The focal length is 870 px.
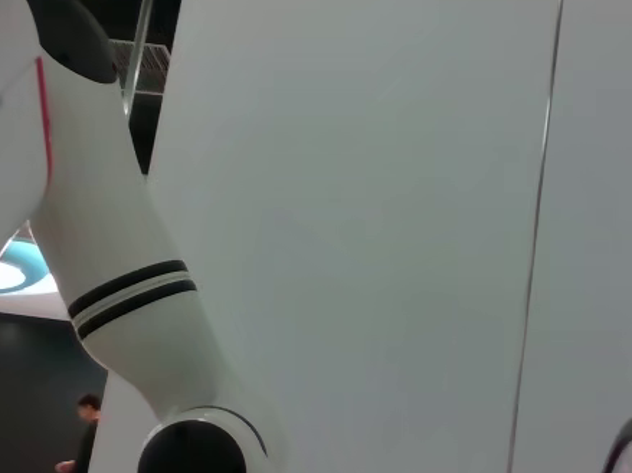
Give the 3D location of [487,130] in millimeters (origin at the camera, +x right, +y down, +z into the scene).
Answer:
(157, -97, 794)

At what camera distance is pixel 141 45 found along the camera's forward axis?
334.2 cm

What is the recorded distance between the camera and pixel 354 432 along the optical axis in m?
0.748

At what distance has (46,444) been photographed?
3178 millimetres

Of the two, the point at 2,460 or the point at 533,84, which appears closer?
the point at 533,84

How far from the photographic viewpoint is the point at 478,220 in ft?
2.554

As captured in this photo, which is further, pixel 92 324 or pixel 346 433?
pixel 346 433

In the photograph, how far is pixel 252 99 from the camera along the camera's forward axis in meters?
0.821

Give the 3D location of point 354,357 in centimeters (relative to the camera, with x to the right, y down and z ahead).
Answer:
(3.4, 10.7, 76.2)

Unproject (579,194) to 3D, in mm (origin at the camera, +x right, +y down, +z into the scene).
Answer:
(237, -38, 776)

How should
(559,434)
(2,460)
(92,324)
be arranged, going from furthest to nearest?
1. (2,460)
2. (559,434)
3. (92,324)

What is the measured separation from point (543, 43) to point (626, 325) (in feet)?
0.885

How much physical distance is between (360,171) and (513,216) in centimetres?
14.4

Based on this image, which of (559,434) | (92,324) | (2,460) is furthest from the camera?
(2,460)

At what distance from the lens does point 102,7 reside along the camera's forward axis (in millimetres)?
3334

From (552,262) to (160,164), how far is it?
1.199ft

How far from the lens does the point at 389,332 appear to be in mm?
764

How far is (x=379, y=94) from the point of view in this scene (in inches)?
31.92

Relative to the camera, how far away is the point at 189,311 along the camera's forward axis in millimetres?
448

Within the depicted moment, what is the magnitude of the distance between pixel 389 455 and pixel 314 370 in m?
0.098

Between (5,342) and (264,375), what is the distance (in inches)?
107.78

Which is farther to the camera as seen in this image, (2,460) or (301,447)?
(2,460)

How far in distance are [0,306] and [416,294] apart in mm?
2810
